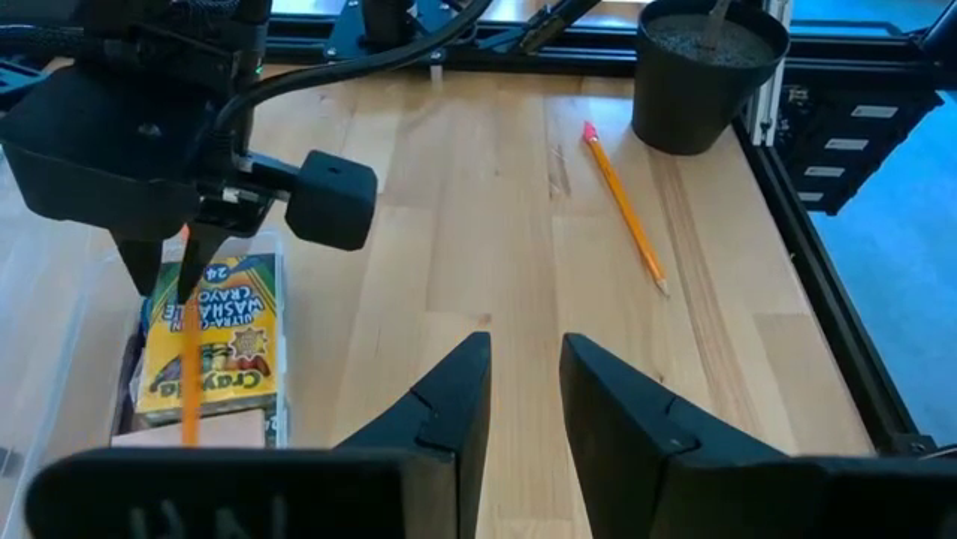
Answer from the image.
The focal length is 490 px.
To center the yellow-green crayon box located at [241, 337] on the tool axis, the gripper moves 15.1 centimetres left and 7.5 centimetres down.
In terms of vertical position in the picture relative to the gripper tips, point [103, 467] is further down.
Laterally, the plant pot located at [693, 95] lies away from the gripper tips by 15.9 centimetres right.
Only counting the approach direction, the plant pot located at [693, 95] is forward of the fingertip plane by 31.9 centimetres.
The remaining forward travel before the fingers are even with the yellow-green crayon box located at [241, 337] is 15.3 centimetres.
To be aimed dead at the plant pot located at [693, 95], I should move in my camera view up.
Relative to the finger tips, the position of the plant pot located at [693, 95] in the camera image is higher.
